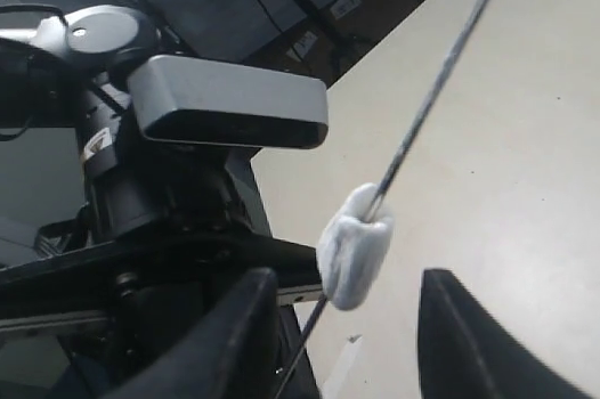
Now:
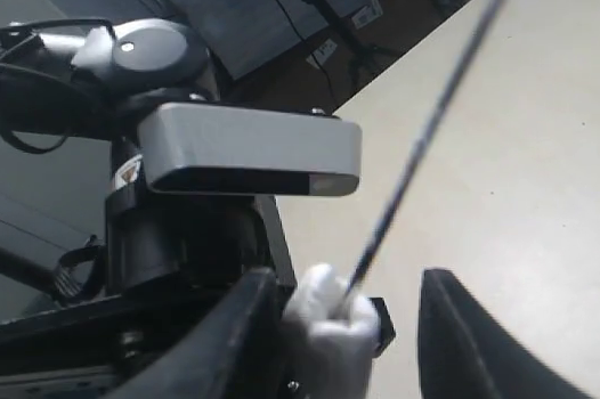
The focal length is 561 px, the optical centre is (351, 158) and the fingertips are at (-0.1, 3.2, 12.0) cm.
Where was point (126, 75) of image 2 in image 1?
[83, 57]
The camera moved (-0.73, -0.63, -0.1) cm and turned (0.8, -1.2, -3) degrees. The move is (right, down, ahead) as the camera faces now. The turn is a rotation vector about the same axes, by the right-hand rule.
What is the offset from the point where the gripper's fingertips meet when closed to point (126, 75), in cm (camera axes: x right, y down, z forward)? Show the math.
Same point in image 1: (83, 57)
Lens distortion: small, but there's too little parallax to triangulate reliably
Depth ≈ 23.6 cm
Right of the camera = (x - centre x) × depth / focal length = (126 - 351) × 23.6 / 561 = -9.5 cm
Down from the camera = (y - centre y) × depth / focal length = (75 - 158) × 23.6 / 561 = -3.5 cm
From the fingertips = (right, down, depth) - fingertips = (-9.5, -3.5, 23.6) - (-0.1, 3.2, 12.0) = (-9.4, -6.7, 11.6) cm
Between the fingers? no
